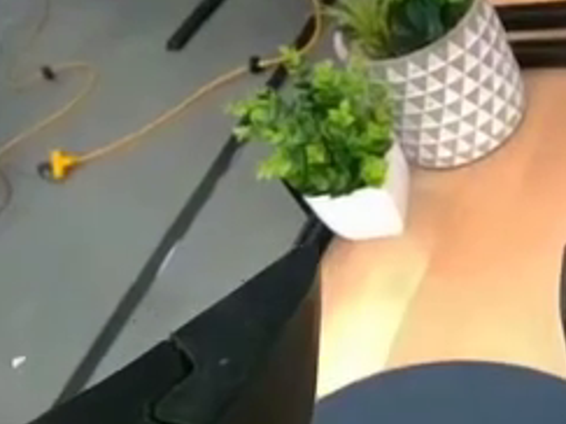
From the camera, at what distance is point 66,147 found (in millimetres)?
3027

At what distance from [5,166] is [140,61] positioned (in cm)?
68.9

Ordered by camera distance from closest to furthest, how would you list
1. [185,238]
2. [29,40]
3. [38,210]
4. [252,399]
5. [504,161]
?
[252,399]
[504,161]
[185,238]
[38,210]
[29,40]

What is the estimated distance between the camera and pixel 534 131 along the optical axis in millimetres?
621

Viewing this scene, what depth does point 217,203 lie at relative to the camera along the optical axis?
231.1cm

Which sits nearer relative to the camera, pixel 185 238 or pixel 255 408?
pixel 255 408

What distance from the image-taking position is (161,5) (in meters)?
3.563

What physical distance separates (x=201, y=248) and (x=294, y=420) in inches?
83.80

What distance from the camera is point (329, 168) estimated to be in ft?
1.810

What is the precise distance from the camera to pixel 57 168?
2944 millimetres

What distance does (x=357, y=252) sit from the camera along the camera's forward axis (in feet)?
2.077

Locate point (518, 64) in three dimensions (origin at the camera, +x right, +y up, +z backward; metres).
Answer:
(0.220, 0.138, -0.679)

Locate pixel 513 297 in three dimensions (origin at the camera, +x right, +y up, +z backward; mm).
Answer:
(165, -61, -529)

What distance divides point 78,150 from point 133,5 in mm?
1084

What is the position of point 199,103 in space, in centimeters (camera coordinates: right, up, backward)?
(-29.7, 39.5, -275.9)

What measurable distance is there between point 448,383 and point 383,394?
4.8cm

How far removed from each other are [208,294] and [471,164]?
149.1 centimetres

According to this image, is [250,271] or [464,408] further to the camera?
[250,271]

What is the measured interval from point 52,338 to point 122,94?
1.186 meters

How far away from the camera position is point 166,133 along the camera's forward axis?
2.728m

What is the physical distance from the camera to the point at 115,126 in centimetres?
295.5

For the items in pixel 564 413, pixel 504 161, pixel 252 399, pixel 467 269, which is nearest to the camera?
pixel 252 399

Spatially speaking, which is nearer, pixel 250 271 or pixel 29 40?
pixel 250 271
